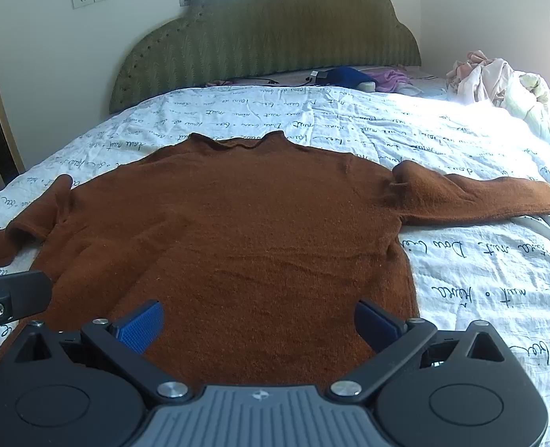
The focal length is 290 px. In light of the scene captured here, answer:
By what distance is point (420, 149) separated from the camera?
0.453 meters

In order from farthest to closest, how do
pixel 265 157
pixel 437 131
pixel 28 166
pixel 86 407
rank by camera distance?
pixel 28 166
pixel 437 131
pixel 265 157
pixel 86 407

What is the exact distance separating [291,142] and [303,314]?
310mm

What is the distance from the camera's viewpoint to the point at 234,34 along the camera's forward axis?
1088mm

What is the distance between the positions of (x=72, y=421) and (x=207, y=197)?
1.050 ft

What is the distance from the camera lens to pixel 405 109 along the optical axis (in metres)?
0.615

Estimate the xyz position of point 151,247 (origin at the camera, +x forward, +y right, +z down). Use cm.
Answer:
(26.7, -11.9, 2.3)

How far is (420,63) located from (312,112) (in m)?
1.984

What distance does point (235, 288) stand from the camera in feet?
0.750

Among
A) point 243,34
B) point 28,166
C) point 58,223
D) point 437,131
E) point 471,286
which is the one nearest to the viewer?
point 471,286

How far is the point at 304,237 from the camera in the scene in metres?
0.279

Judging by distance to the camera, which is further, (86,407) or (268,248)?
(268,248)

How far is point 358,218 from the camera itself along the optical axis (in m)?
0.300

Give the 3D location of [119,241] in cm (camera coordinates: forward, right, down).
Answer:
(28.0, -16.2, 1.8)

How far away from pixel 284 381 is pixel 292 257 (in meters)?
0.115

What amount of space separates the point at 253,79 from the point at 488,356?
1368 mm

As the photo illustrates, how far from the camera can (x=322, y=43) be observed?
1346 mm

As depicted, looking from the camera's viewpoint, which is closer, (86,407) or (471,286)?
(86,407)

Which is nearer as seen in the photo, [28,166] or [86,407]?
[86,407]

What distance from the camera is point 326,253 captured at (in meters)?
0.260

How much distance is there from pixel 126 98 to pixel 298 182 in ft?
3.168

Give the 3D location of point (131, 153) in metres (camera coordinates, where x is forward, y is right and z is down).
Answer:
(0.470, -0.251, -0.126)

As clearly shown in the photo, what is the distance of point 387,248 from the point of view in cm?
25.5
